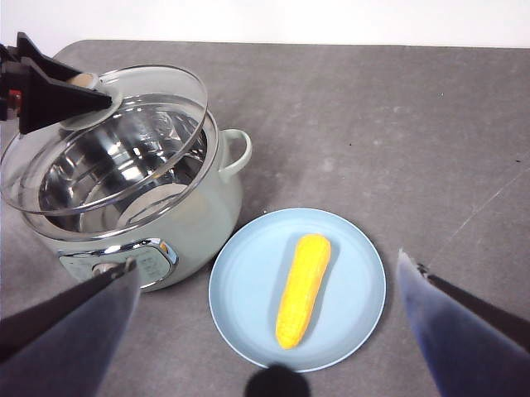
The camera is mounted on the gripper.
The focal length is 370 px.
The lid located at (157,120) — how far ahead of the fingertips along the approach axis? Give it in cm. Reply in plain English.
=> Moving straight along its axis, the tool tip reaches the level of the lid located at (157,120) after 39.9 centimeters.
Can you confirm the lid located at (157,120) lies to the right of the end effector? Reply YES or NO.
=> NO
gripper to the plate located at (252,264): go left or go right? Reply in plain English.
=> Relative to my fingers, the plate located at (252,264) is on my left.
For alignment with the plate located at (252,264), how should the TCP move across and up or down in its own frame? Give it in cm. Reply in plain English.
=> The sideways and vertical offset from the gripper's axis to the plate located at (252,264) is 2.3 centimeters left and 17.4 centimeters down.
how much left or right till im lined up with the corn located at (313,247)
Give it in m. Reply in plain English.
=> Seen from the wrist camera, the corn located at (313,247) is offset from the fingertips by 0.049 meters right.
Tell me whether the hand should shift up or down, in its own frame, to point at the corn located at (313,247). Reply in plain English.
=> To aim directly at the corn located at (313,247), the end effector must shift, in its own frame, down.
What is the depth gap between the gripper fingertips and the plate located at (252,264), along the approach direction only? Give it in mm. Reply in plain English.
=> Only counting the approach direction, the plate located at (252,264) is forward of the fingertip plane by 288 millimeters.
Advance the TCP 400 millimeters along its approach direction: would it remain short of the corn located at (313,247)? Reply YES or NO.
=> NO
